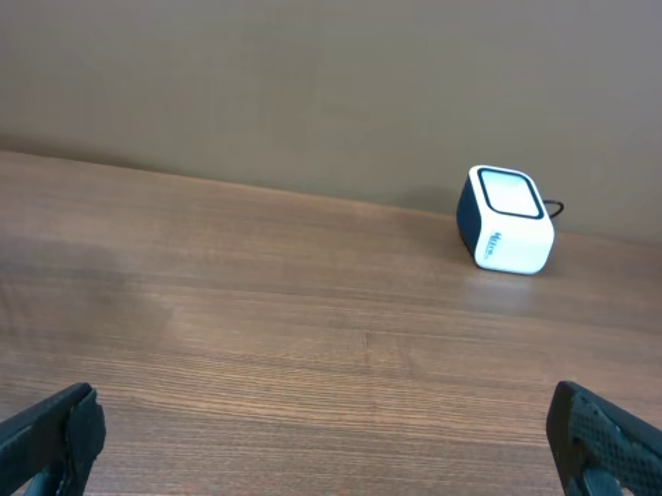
**Question:** What's the camera depth reading for the surface at (555, 437)? Tell me briefly.
**Answer:** Along the camera's viewing axis, the surface at (555, 437) is 3.7 inches out.

**Question:** is the surface at (242, 434) nearer to camera compared to the surface at (265, 203)
(yes/no)
**Answer:** yes

**Question:** How far does the camera sit from the surface at (483, 244)? Tell me briefly.
**Answer:** The surface at (483, 244) lies at roughly 20.1 inches from the camera.

**Question:** The surface at (393, 75) — depth? Tell me briefly.
**Answer:** The range from the camera to the surface at (393, 75) is 22.2 inches.

**Question:** In this picture, how far from the camera is the surface at (557, 21)? Tell me briefly.
**Answer:** In camera coordinates, the surface at (557, 21) has a depth of 21.1 inches.

**Question:** Give me the depth of the surface at (217, 167). Tell me briefly.
**Answer:** The depth of the surface at (217, 167) is 24.3 inches.

